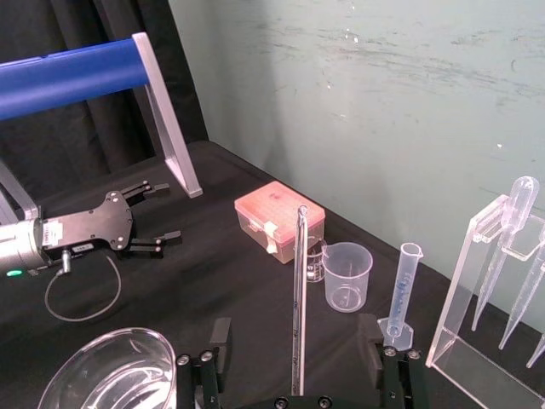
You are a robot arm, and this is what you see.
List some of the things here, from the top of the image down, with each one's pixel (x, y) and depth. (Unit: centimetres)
- plastic dropper pipette: [524, 191]; 20.6 cm
- pink plastic box: [268, 214]; 48.7 cm
- clear plastic beaker: [347, 266]; 41.3 cm
- small glass beaker: [315, 267]; 43.2 cm
- plastic dropper pipette: [522, 299]; 24.6 cm
- plastic graduated cylinder: [397, 333]; 36.3 cm
- clear plastic beaker: [134, 368]; 27.9 cm
- clear acrylic rack: [477, 375]; 32.0 cm

